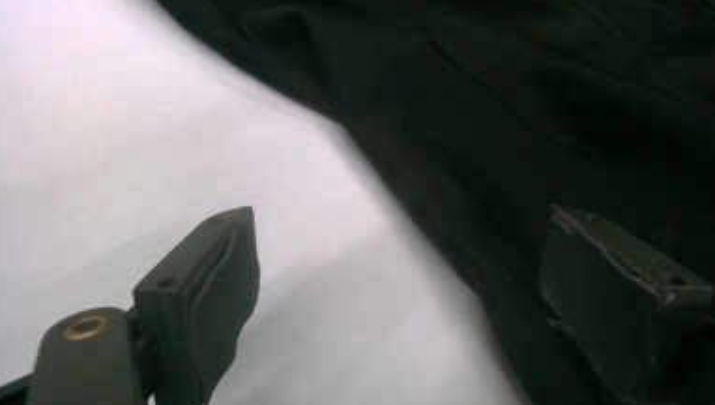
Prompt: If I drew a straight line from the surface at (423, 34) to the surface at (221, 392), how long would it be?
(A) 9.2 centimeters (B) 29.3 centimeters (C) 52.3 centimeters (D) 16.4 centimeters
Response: D

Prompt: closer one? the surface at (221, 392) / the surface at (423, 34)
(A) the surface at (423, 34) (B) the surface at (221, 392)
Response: B

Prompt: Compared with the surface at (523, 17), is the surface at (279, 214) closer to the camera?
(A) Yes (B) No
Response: A

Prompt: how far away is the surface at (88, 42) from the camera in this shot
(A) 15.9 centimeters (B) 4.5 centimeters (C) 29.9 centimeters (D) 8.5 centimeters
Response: A

